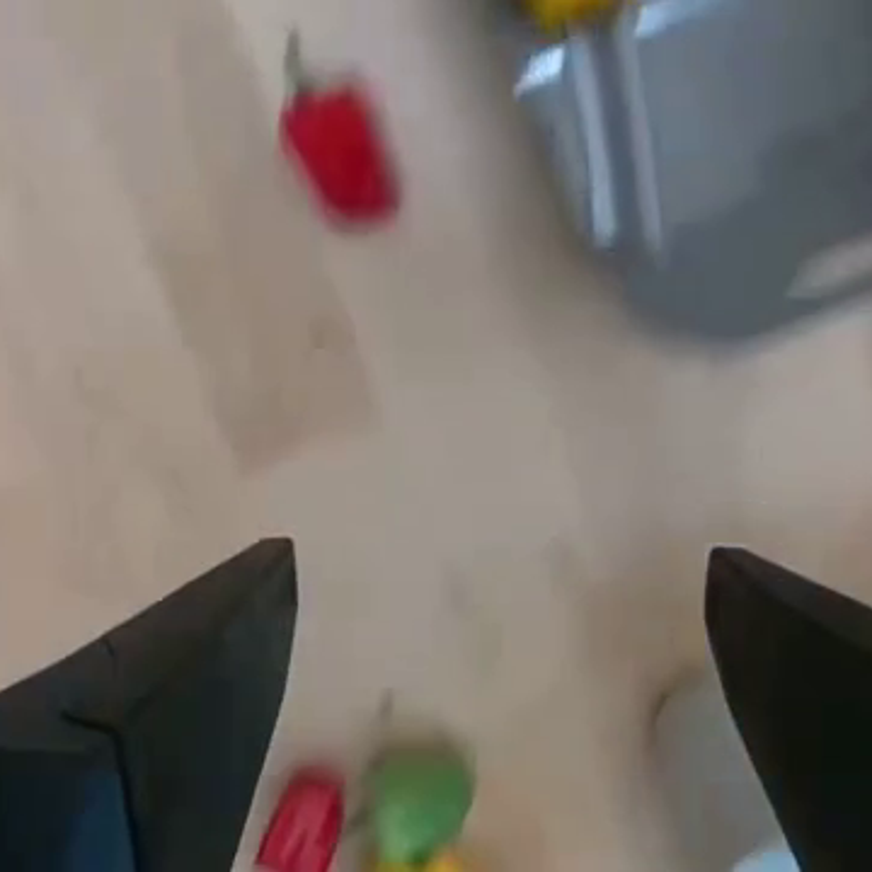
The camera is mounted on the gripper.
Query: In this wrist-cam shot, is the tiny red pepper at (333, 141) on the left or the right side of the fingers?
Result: left
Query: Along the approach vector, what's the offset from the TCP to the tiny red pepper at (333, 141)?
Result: 10.7 centimetres
